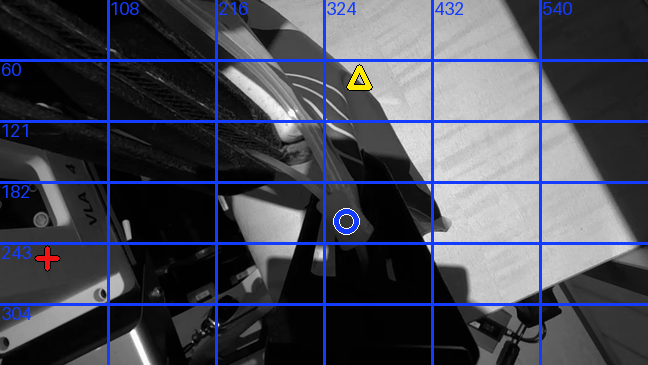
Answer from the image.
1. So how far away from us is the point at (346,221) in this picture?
8.5 cm
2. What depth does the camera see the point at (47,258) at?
26.3 cm
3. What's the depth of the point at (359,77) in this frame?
22.8 cm
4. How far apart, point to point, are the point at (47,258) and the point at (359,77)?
24.7 cm
